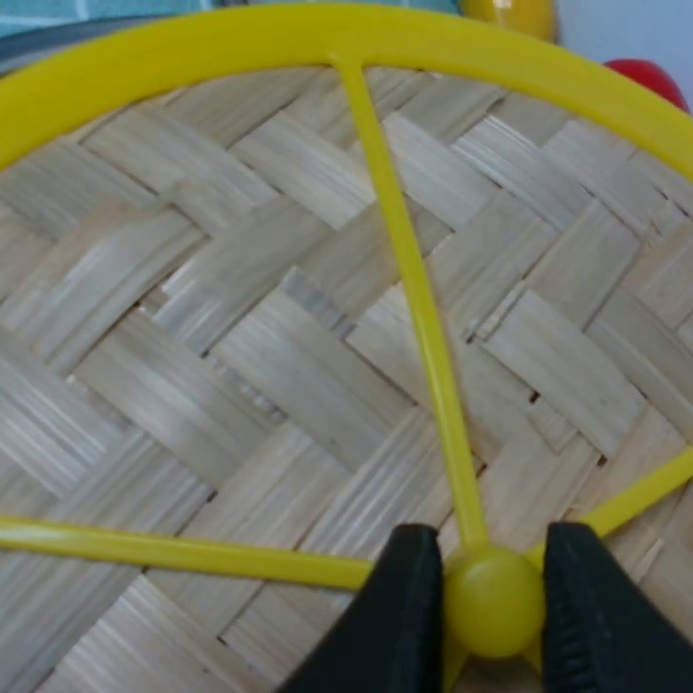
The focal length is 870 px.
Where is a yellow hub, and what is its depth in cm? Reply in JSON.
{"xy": [492, 585], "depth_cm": 10.5}
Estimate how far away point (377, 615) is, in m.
0.090
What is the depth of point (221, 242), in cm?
12.5
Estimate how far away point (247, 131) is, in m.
0.135
